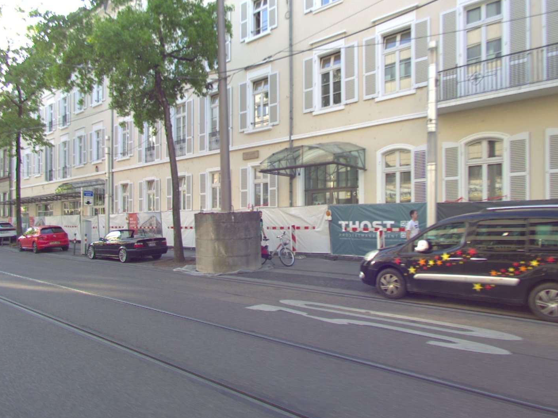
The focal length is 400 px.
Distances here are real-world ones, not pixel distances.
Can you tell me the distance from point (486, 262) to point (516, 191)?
5664 mm

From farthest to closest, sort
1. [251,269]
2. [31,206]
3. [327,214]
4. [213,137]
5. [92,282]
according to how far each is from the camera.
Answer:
1. [31,206]
2. [213,137]
3. [327,214]
4. [251,269]
5. [92,282]

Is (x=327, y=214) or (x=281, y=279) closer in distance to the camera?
(x=281, y=279)

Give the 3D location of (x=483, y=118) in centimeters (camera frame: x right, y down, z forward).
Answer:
(610, -263, 1228)

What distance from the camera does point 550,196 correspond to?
1119 cm

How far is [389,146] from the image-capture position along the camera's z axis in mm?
14065

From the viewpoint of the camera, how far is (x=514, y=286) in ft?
22.2

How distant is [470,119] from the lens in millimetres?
12493

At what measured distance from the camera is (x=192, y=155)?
20.7 metres

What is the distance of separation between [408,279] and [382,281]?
0.56 m

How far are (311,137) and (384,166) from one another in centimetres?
327

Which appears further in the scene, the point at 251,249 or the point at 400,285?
the point at 251,249

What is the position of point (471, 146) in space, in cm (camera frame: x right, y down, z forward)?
(593, -187, 1264)

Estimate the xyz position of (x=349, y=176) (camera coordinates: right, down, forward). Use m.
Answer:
(2.68, -1.18, 15.24)

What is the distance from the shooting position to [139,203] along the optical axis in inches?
941

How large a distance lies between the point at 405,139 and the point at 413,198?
200 cm

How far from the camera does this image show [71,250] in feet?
75.9

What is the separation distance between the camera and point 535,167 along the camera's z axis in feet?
37.5

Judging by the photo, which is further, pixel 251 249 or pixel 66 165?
pixel 66 165

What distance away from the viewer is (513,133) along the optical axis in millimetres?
11766

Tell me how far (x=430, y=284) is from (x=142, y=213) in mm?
19414

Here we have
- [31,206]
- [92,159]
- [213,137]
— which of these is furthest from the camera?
[31,206]

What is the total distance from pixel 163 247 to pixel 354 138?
850 centimetres
